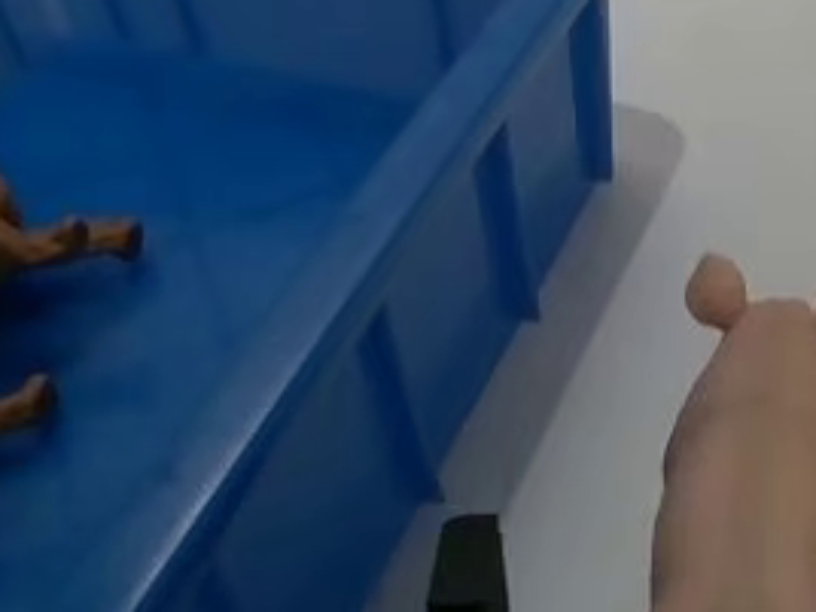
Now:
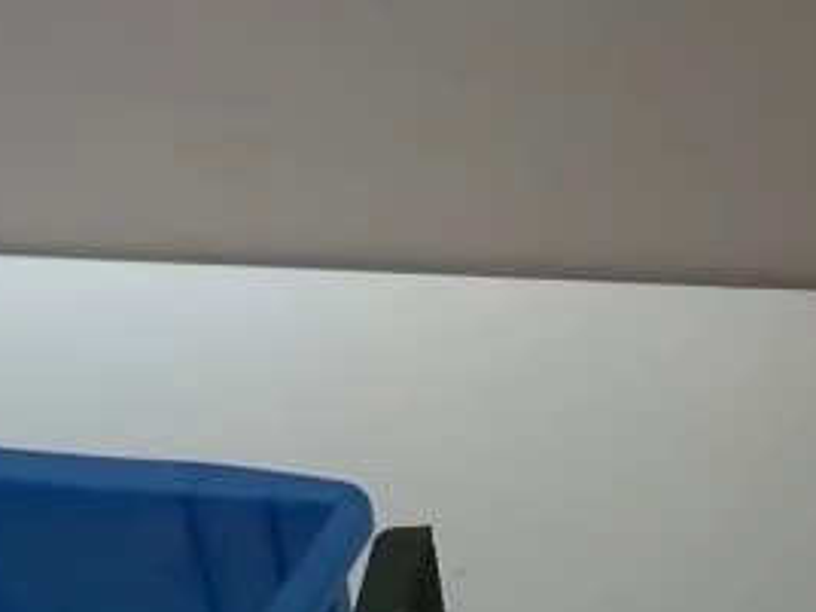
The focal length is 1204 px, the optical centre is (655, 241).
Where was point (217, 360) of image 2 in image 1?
out of view
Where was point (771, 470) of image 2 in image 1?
out of view
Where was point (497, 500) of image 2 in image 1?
out of view
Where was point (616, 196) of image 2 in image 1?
out of view
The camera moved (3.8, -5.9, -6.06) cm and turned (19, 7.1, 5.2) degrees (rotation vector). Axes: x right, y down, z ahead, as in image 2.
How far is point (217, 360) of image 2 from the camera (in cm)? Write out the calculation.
Same point in image 1: out of view, so can't triangulate
Estimated depth ≈ 53.1 cm
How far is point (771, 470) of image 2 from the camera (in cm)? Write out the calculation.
Same point in image 1: out of view, so can't triangulate
Estimated depth ≈ 44.9 cm
